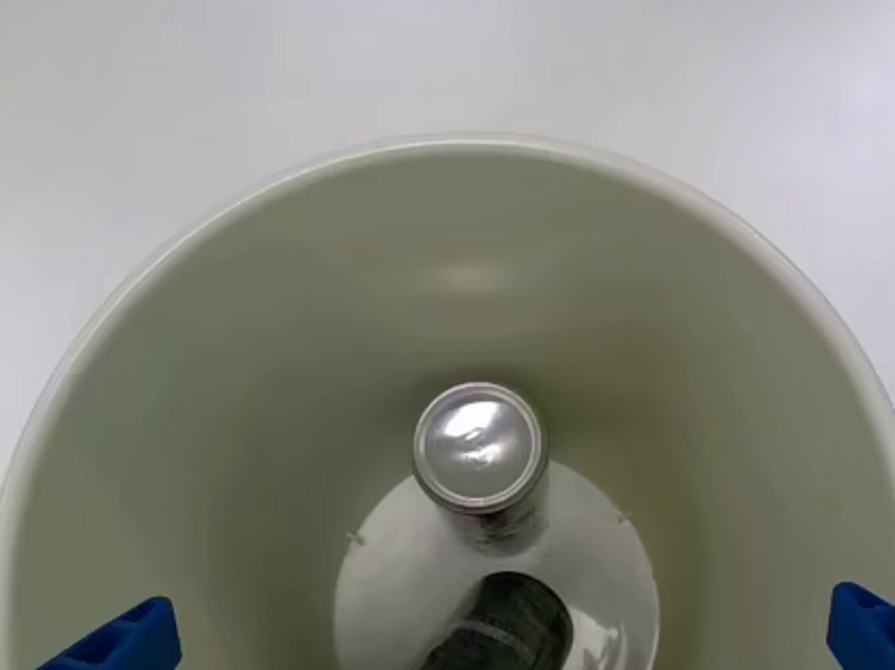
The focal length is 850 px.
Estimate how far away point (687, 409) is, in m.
0.287
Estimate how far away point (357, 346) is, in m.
0.289
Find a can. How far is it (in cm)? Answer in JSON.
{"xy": [488, 462], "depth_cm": 31.1}
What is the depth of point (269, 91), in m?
0.500
